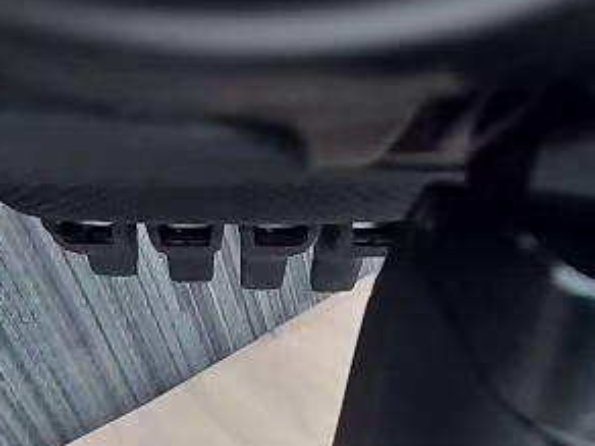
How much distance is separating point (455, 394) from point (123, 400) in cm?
67.2

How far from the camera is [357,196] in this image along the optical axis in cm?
7.2

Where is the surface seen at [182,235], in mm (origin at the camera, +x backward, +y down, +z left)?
(-121, 2, 23)

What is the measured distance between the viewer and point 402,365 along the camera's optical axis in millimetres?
59

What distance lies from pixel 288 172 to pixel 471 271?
21 millimetres

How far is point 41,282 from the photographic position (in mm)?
588

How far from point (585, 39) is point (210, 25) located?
0.03 metres

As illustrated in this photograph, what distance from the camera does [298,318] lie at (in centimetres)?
74.5

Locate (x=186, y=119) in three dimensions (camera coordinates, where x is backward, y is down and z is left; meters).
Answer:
(-0.055, -0.009, 0.010)

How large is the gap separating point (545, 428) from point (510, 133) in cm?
2.5

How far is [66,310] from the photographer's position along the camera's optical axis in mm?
606

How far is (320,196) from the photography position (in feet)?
0.24

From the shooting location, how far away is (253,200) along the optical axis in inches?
3.04

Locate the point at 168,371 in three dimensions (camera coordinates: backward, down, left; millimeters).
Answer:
(-686, 174, 153)

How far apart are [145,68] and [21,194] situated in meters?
0.04

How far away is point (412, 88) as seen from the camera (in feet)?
0.17

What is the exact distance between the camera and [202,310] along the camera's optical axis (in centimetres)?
69.5

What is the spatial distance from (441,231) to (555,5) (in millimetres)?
20
